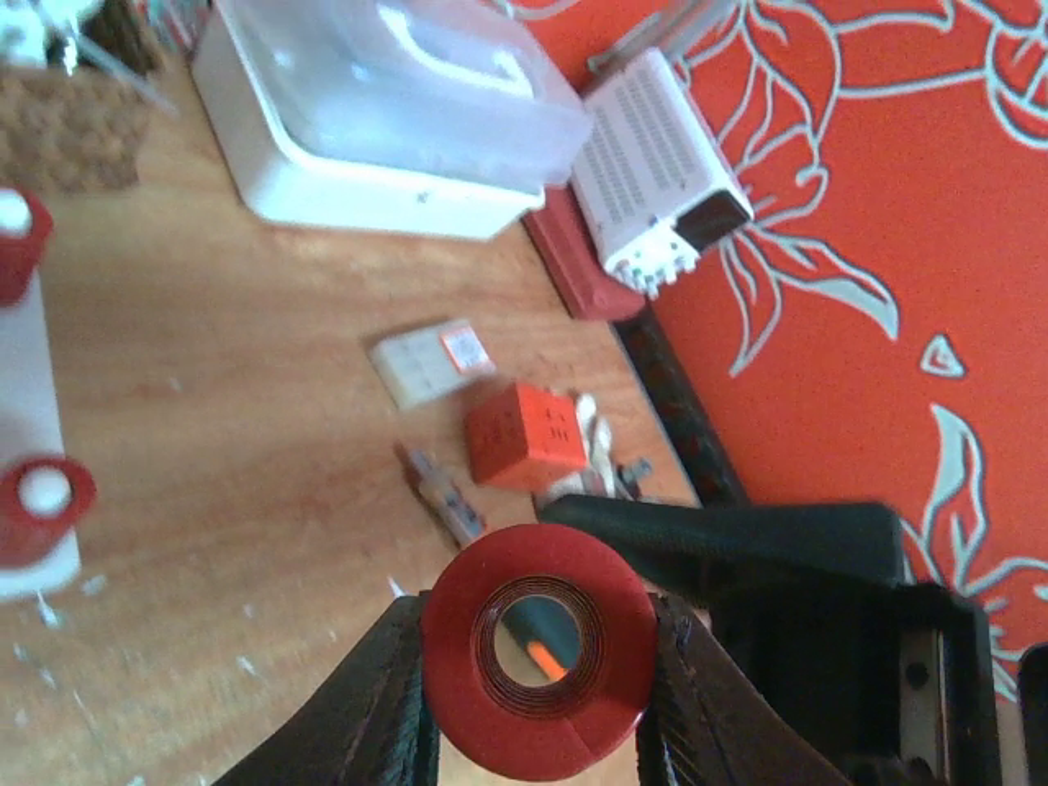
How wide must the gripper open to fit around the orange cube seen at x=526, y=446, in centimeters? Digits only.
8.2
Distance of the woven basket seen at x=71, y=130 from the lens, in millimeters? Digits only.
301
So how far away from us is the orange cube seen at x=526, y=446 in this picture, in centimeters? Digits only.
43.1
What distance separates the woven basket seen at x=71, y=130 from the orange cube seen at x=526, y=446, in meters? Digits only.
0.298
